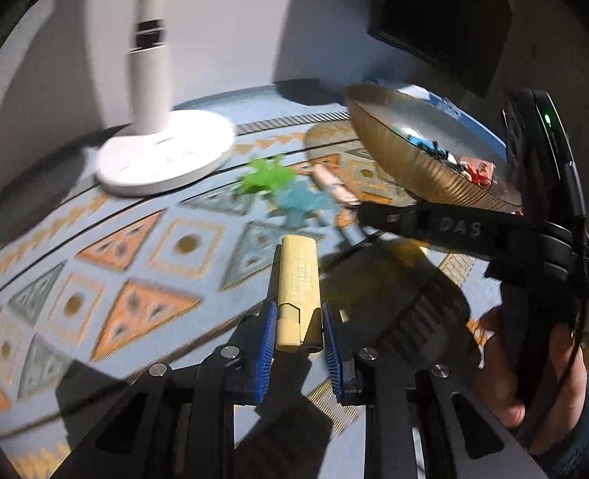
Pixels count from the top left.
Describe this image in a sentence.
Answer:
A gripper's two dark fingers with blue inner edges reach toward a small yellow stick-like object, with a hand holding a black device at the right and a bowl of small items behind.
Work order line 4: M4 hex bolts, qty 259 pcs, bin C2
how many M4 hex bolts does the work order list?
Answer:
It lists 259 pcs.
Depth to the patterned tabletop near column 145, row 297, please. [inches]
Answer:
4.9 inches
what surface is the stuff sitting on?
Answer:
It's on a surface with a geometric pattern of triangles and diamonds.
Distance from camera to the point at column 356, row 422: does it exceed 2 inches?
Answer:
Yes
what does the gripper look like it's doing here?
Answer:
lining up to grasp a small object
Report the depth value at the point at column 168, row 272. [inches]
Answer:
5.5 inches
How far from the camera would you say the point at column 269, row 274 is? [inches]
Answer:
6.0 inches
